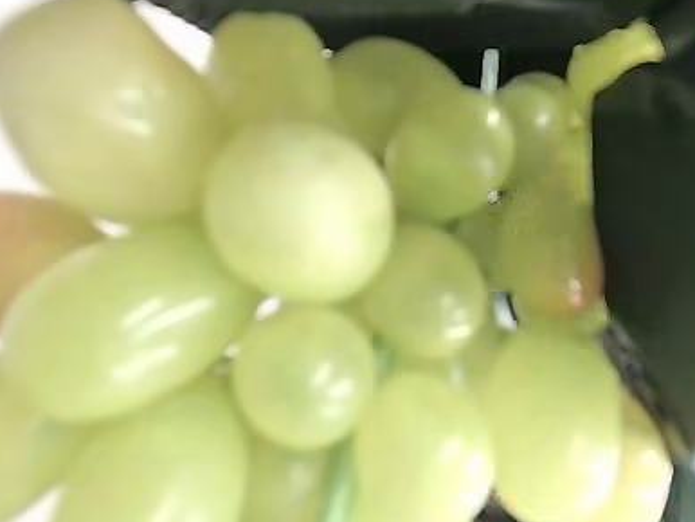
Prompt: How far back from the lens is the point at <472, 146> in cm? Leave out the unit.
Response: 6.7

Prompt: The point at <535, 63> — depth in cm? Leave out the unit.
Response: 8.3

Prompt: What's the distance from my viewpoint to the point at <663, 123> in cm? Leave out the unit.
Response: 5.3

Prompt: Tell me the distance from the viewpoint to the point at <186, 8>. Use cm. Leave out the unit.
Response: 6.8

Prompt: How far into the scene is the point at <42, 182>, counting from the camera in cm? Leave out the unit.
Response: 6.5

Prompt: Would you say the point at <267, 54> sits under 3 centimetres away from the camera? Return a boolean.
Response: False

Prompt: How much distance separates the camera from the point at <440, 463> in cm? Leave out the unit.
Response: 6.4

